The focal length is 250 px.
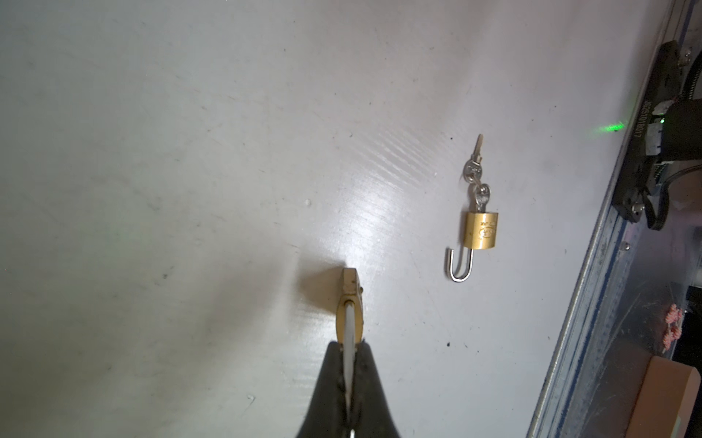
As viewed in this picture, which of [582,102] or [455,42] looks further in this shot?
[582,102]

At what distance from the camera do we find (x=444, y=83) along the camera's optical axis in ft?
0.492

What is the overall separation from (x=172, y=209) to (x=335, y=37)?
4.00 inches

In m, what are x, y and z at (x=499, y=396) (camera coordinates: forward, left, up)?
(0.233, -0.143, -0.159)

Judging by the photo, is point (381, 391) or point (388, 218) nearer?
point (381, 391)

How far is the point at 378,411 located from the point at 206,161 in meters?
0.102

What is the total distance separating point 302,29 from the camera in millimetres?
109

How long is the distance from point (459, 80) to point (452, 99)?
0.042 feet

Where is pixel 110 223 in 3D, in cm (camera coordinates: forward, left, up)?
(8.9, 8.7, -0.2)

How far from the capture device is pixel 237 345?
0.115 meters

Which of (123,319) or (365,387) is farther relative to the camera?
(123,319)

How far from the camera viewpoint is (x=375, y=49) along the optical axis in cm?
12.6

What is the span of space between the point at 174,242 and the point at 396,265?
115mm

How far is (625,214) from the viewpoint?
0.299 metres

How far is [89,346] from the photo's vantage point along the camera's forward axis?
91 millimetres

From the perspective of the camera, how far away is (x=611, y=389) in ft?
1.219

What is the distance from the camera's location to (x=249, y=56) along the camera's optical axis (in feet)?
0.332

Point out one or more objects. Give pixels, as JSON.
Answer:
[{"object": "brass padlock", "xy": [351, 296]}]
